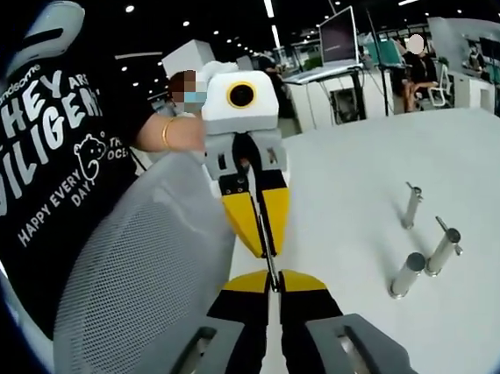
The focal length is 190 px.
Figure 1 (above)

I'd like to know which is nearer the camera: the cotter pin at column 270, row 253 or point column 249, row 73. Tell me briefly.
It looks like the cotter pin at column 270, row 253 is nearer.

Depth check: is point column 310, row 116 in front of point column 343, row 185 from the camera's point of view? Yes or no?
no

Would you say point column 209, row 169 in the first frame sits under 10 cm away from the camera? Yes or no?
no

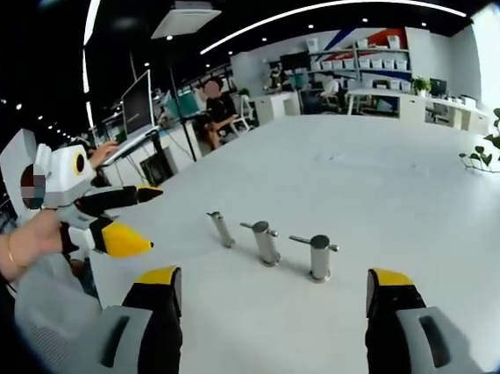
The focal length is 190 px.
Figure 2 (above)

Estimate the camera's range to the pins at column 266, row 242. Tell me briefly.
The pins at column 266, row 242 sits about 20 cm away.

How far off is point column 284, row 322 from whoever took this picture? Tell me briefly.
The camera is 15 cm from point column 284, row 322.

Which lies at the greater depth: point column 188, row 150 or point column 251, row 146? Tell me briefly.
Point column 188, row 150 is farther.

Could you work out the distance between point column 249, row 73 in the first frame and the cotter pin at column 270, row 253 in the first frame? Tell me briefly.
About 15 cm, straight-line.

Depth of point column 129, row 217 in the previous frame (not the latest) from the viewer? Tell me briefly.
20 cm or so.

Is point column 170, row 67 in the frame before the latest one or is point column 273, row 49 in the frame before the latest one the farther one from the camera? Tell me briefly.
Point column 273, row 49 in the frame before the latest one is further away.

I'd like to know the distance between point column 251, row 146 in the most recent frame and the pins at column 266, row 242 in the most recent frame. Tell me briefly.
~52 cm

